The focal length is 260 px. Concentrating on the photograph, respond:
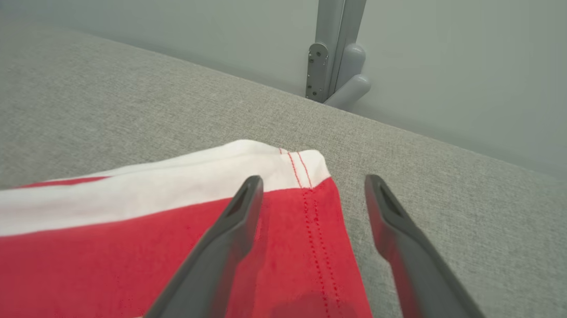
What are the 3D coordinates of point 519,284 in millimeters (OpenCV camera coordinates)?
(135, 72, 131)

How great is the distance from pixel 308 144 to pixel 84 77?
195 millimetres

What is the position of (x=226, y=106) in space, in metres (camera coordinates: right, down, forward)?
(-0.044, -0.041, 0.208)

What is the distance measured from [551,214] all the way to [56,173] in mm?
329

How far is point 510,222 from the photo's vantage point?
157mm

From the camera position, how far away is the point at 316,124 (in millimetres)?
201

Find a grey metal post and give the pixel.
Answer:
(334, 38)

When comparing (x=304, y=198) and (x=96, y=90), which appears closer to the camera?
(x=304, y=198)

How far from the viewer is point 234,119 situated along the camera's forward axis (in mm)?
199

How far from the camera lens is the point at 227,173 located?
142 millimetres

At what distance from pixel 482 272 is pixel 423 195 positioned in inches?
2.13

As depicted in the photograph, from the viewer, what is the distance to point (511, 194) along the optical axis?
0.561 ft

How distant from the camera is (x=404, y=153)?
0.190 m

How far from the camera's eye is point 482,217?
158 millimetres

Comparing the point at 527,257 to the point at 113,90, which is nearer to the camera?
the point at 527,257

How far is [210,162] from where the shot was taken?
146mm

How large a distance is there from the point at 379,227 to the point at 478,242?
10.9 centimetres

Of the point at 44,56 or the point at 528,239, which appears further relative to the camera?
the point at 44,56
